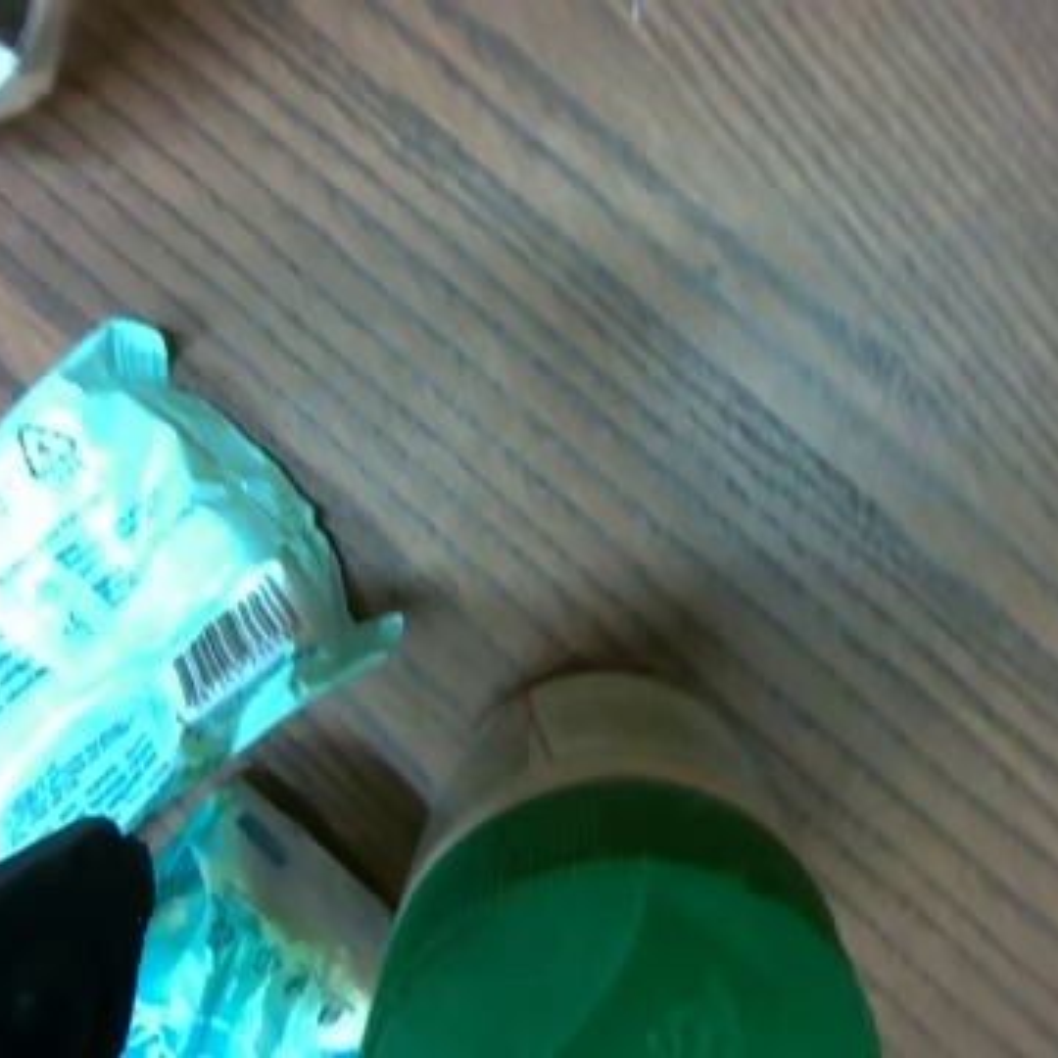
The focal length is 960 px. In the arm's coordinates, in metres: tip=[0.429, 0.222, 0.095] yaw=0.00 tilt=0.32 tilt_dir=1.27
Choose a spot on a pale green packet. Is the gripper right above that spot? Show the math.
Pale green packet: at (89, 621)
Spot straight below the gripper: (610, 740)
Offset right in the picture ≈ -0.090 m
Offset up in the picture ≈ 0.008 m
Picture right, in the arm's axes = (cos(yaw), sin(yaw)) = (cos(0.00), sin(0.00)) = (1.000, 0.000)
Picture up, in the arm's axes = (-sin(yaw), cos(yaw)) = (0.000, 1.000)
Move = offset right × picture right + offset up × picture up = -0.090 × (1.000, 0.000) + 0.008 × (0.000, 1.000) = (-0.090, 0.008) m
New position = tip + move = (0.429, 0.222) + (-0.090, 0.008) = (0.339, 0.230) m
Distance to move = √((-0.090)² + 0.008²) = 0.090 m
Lined up (within 0.02 m)? 0.090 ≥ 0.02, so no
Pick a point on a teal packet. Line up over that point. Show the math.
Teal packet: at (265, 938)
Spot straight below the gripper: (610, 740)
Offset right in the picture ≈ -0.057 m
Offset up in the picture ≈ -0.045 m
Picture right, in the arm's axes = (cos(yaw), sin(yaw)) = (cos(0.00), sin(0.00)) = (1.000, 0.000)
Picture up, in the arm's axes = (-sin(yaw), cos(yaw)) = (0.000, 1.000)
Move = offset right × picture right + offset up × picture up = -0.057 × (1.000, 0.000) + (-0.045) × (0.000, 1.000) = (-0.057, -0.045) m
New position = tip + move = (0.429, 0.222) + (-0.057, -0.045) = (0.372, 0.177) m
Distance to move = √((-0.057)² + (-0.045)²) = 0.073 m
Lined up before the move (within 0.02 m)? 0.073 ≥ 0.02, so no
